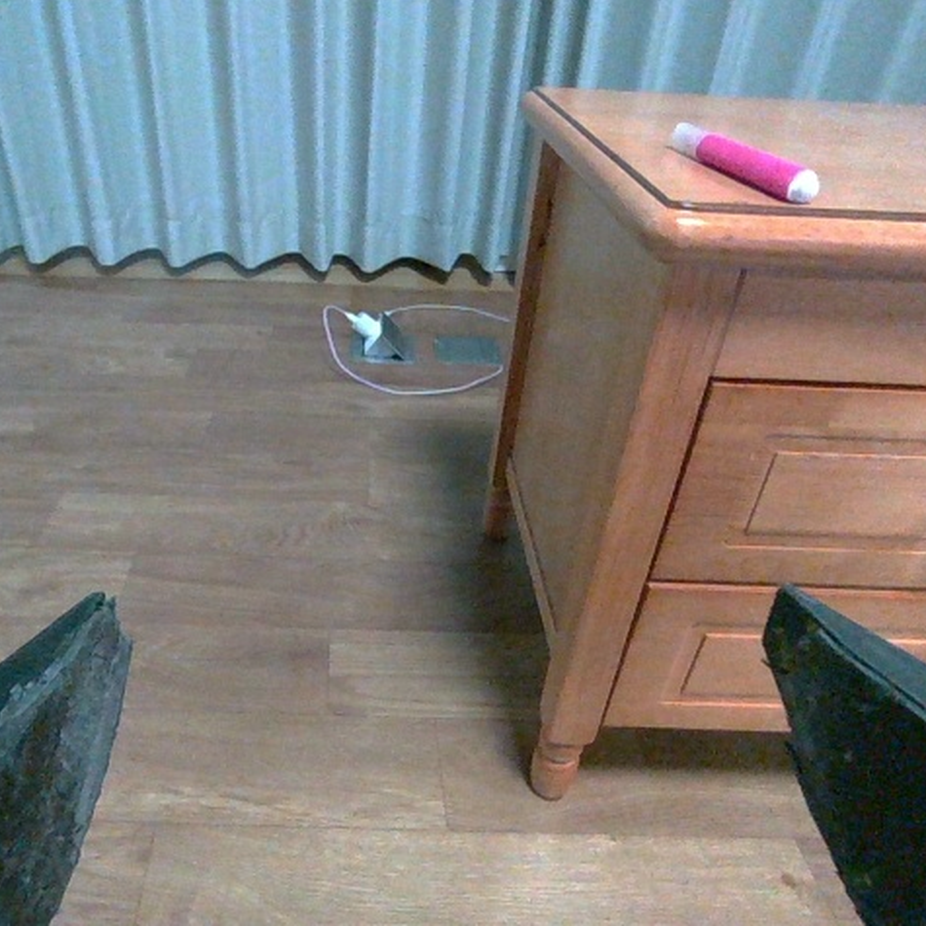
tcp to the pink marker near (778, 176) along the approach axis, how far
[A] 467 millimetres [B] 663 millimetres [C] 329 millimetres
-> [C]
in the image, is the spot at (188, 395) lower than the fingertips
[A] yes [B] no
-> [B]
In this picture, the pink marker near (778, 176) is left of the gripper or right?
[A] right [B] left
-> [A]
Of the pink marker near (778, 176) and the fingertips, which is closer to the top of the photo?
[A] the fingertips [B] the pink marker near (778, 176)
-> [B]
